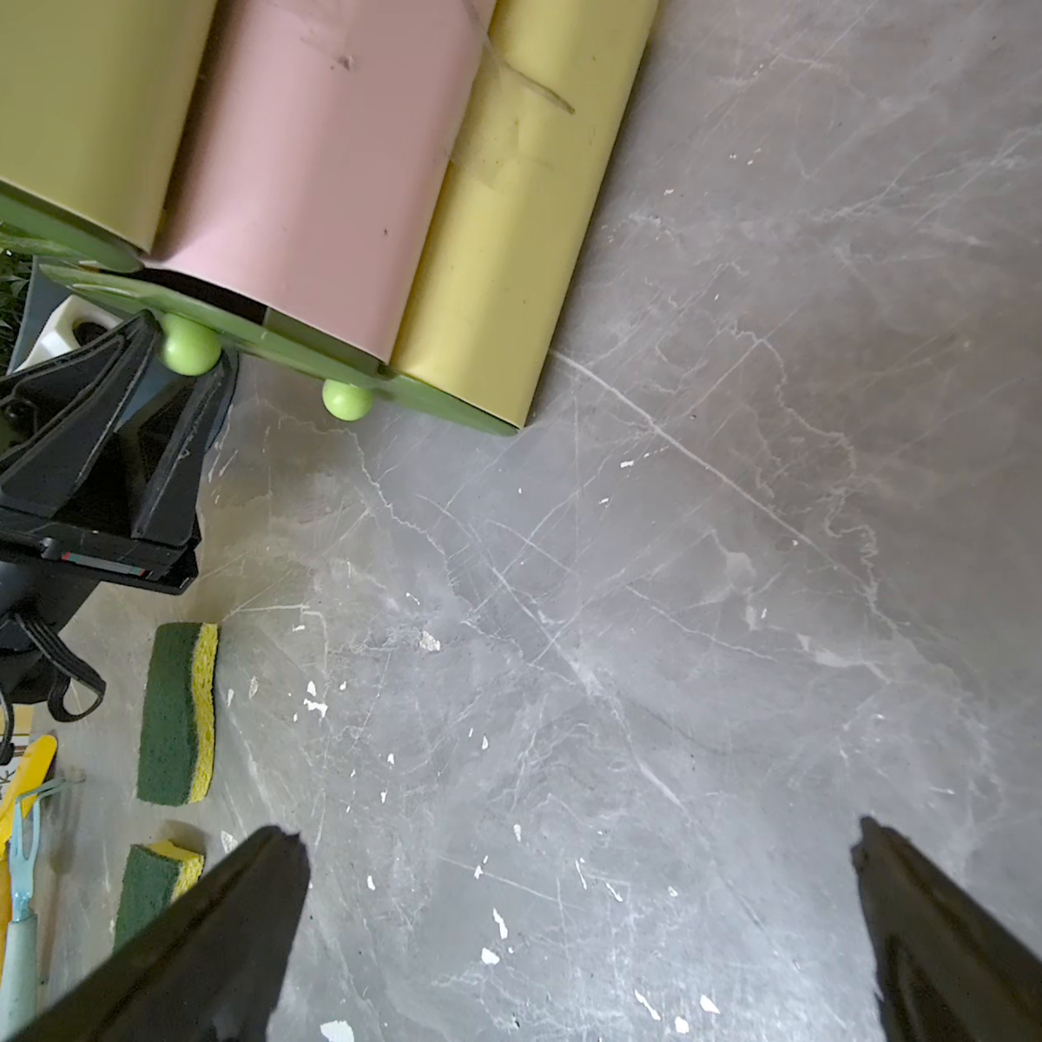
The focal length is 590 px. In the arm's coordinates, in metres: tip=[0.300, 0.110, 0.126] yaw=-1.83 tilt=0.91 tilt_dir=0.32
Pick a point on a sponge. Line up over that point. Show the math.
Sponge: pixel (176, 728)
Going straight down, the gripper lands at: (780, 778)
Gap right in the picture ≈ -0.384 m
Gap up in the picture ≈ 0.001 m
Picture right, in the arm's axes = (cos(yaw), sin(yaw)) = (cos(-1.83), sin(-1.83)) = (-0.256, -0.967)
Picture up, in the arm's axes = (-sin(yaw), cos(yaw)) = (0.967, -0.256)
Move = gap right × picture right + gap up × picture up = -0.384 × (-0.256, -0.967) + 0.001 × (0.967, -0.256) = (0.099, 0.371) m
New position = tip + move = (0.300, 0.110) + (0.099, 0.371) = (0.399, 0.481) m
Distance to move = √(0.099² + 0.371²) = 0.384 m
Lined up to begin with (within 0.02 m)? 0.384 ≥ 0.02, so no
